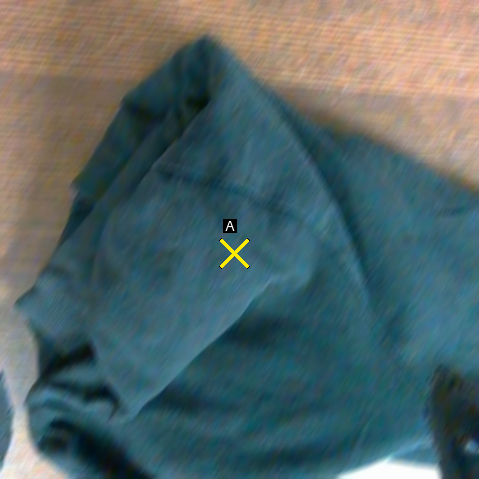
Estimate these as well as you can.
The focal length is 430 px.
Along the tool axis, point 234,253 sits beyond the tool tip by 8.8 centimetres.
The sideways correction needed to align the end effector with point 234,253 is 0.6 centimetres right.
